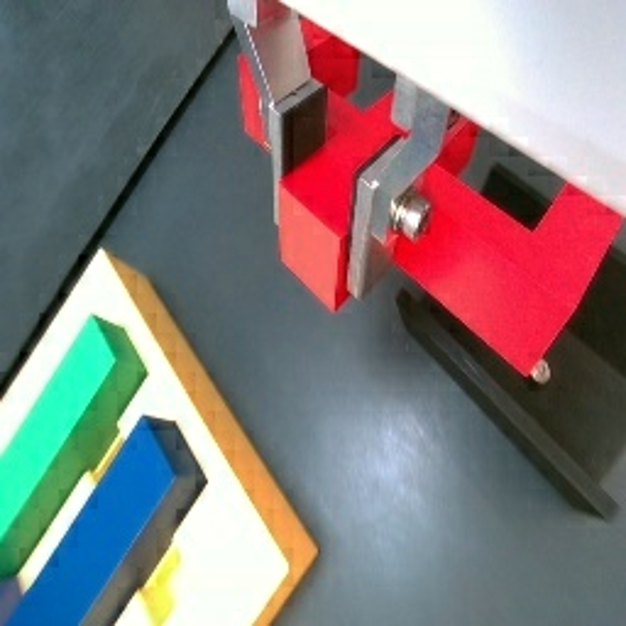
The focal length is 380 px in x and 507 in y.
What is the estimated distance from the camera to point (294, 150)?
148 mm

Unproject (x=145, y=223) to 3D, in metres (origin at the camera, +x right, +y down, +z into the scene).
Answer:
(-0.153, -0.066, 0.364)

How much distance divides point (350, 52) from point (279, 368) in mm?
163

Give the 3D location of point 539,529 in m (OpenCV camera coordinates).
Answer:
(0.128, 0.088, 0.208)

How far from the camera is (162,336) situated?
10.92 inches

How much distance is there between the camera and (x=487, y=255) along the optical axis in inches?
5.44

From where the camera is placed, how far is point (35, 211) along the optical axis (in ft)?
1.166

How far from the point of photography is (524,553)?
0.682 feet

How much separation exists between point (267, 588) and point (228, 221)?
0.217m

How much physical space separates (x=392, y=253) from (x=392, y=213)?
2.8 centimetres

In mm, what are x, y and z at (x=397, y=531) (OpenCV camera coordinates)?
(56, 99, 232)

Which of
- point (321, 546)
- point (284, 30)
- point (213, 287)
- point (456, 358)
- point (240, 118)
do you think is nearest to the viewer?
point (284, 30)

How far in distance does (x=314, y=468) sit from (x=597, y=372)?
0.171 metres

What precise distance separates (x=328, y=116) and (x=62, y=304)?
0.334m

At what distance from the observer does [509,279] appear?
0.443ft

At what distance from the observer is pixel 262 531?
0.206 metres

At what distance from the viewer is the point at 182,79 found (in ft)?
1.199

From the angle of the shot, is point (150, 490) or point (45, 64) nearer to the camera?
point (150, 490)

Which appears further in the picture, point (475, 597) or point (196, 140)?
point (196, 140)

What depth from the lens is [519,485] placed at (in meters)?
0.216

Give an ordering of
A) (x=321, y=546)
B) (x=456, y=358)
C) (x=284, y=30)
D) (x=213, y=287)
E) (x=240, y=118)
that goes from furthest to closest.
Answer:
(x=240, y=118) > (x=213, y=287) > (x=321, y=546) > (x=456, y=358) > (x=284, y=30)

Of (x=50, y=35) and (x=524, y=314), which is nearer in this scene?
(x=524, y=314)

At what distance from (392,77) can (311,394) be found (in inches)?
7.80
